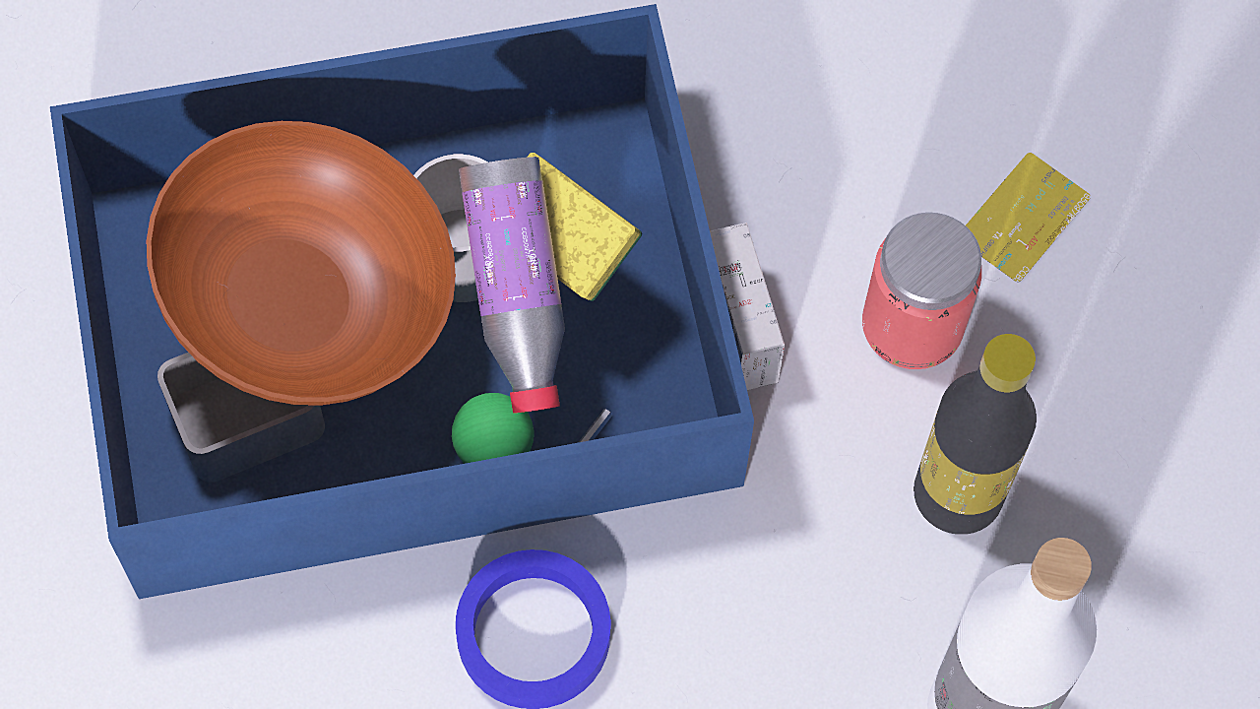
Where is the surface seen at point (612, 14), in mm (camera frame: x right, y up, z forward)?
(-11, 224, 1786)

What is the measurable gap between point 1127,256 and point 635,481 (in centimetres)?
38.7

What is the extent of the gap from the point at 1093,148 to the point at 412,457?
0.520 metres

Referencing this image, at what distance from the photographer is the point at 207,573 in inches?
68.25

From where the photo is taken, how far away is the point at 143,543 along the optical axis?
5.443 ft

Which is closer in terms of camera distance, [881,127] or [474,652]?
[474,652]

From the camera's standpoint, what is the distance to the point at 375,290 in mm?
1763

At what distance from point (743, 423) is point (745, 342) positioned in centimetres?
9.2

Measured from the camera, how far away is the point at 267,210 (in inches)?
69.38

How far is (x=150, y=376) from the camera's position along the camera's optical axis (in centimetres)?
180.9

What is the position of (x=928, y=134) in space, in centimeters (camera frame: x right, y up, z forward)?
(20.8, 15.3, 189.0)

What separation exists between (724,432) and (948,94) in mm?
357

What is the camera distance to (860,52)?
191.4 cm

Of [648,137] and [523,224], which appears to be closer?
[523,224]

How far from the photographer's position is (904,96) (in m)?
1.901

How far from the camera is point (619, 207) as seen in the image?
1862 mm
